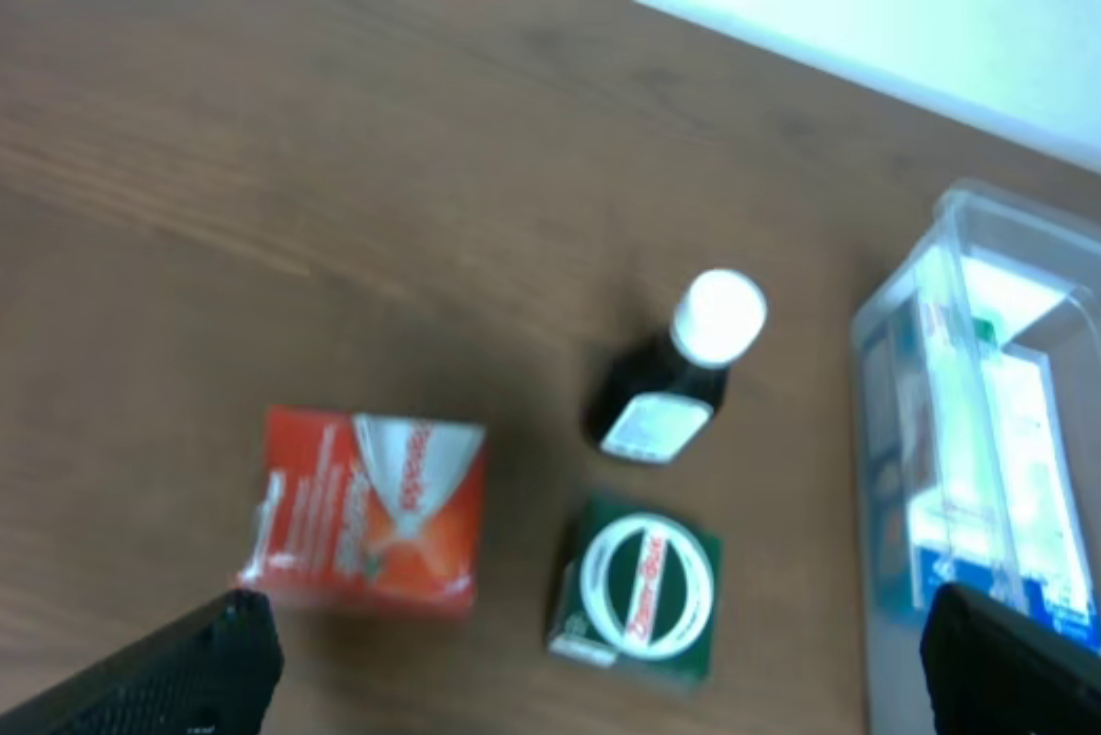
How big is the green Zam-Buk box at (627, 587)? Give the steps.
Physical size: about 6.4 cm
Opposite edges: (564, 571), (713, 609)
Size in the image = sqrt((713 - 564)^2 + (609 - 571)^2) = 154 px
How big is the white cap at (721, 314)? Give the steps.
Physical size: about 3.7 cm
Opposite edges: (697, 363), (741, 275)
Size in the image = sqrt((741 - 697)^2 + (363 - 275)^2) = 98 px
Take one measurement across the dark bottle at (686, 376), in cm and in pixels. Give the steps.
Physical size: about 4.2 cm
Opposite edges: (648, 339), (719, 408)
Size in the image = sqrt((719 - 648)^2 + (408 - 339)^2) = 99 px
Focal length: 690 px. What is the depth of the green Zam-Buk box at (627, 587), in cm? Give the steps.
Depth = focal length * physical size / size in the image = 690 * 6.4 / 154 = 28.7 cm
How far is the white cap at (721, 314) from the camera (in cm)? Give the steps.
Depth = focal length * physical size / size in the image = 690 * 3.7 / 98 = 26.1 cm
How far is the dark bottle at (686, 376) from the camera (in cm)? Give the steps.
Depth = focal length * physical size / size in the image = 690 * 4.2 / 99 = 29.3 cm
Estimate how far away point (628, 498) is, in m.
0.323
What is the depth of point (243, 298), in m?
0.317
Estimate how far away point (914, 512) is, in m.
0.325
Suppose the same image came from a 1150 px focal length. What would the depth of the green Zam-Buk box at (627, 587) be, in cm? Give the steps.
Depth = focal length * physical size / size in the image = 1150 * 6.4 / 154 = 47.8 cm
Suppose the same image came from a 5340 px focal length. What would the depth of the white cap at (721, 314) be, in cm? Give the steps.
Depth = focal length * physical size / size in the image = 5340 * 3.7 / 98 = 201.6 cm
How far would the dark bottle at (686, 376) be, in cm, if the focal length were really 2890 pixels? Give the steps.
Depth = focal length * physical size / size in the image = 2890 * 4.2 / 99 = 122.6 cm
